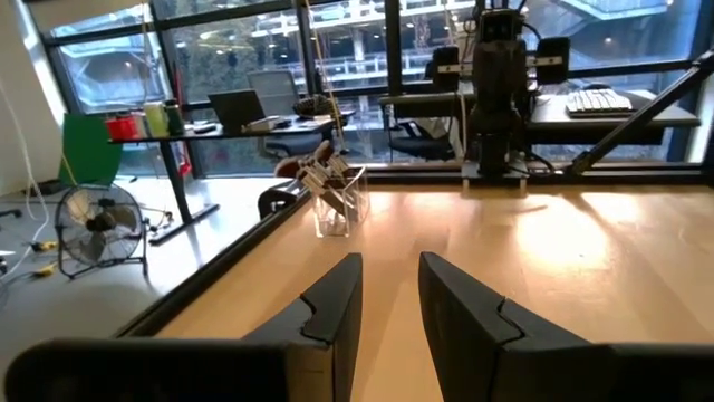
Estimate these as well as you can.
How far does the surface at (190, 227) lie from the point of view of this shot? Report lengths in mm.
3128
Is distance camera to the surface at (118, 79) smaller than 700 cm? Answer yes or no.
yes
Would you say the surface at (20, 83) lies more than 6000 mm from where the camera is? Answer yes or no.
no
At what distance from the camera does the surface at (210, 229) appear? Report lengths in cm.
306.1
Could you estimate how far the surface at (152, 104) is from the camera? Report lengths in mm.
2428
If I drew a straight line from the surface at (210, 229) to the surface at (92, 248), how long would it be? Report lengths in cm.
83.0
